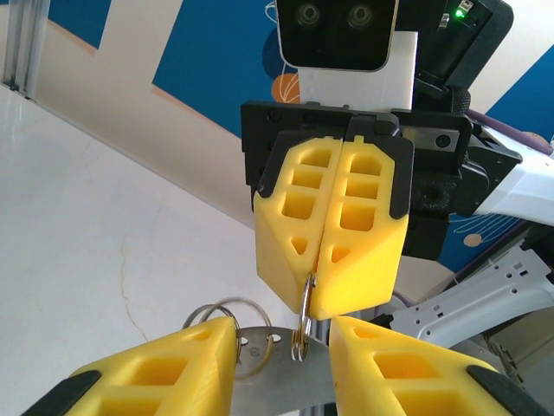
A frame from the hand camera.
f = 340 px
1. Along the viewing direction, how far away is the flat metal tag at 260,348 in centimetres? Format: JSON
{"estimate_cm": 10.0}
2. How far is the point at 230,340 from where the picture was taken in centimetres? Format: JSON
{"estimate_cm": 8.6}
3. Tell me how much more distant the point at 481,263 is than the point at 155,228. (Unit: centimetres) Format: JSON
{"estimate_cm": 16.5}
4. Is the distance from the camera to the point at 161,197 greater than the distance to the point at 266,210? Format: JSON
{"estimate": true}
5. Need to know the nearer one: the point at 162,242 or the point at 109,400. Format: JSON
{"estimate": "point at 109,400"}
